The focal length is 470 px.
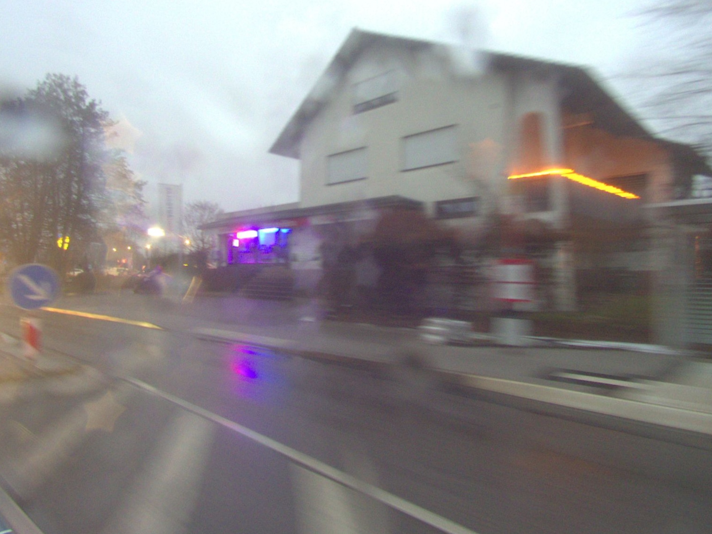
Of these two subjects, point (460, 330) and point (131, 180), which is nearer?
point (460, 330)

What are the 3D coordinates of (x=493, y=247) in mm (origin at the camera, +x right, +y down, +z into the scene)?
(3233, -448, 11168)

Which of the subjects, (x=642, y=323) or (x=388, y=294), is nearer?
(x=642, y=323)

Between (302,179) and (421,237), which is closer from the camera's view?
(421,237)

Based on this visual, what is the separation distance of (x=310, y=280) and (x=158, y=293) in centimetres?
1247

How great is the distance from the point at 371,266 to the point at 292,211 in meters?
9.65

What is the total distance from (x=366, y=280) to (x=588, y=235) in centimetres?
713

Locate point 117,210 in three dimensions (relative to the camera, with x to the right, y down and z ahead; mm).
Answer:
(-19560, -4509, 37331)

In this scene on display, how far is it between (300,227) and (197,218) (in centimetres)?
2215

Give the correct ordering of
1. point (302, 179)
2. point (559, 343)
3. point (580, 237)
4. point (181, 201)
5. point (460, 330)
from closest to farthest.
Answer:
point (559, 343)
point (460, 330)
point (580, 237)
point (302, 179)
point (181, 201)

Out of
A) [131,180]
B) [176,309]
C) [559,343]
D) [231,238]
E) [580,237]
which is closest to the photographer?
[559,343]

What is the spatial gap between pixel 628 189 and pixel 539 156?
20.8 ft

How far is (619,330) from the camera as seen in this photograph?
10366 mm

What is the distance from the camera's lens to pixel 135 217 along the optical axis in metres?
41.0

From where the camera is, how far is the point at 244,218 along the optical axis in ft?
82.1

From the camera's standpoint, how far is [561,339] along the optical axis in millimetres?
9952

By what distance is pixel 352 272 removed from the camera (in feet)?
49.0

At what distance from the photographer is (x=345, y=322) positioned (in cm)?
1354

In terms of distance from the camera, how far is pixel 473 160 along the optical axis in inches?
644

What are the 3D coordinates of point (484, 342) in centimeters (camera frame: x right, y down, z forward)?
(255, 146, 947)

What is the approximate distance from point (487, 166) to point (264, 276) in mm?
11581

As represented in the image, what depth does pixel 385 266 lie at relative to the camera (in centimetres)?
1590

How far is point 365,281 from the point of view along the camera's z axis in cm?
1578
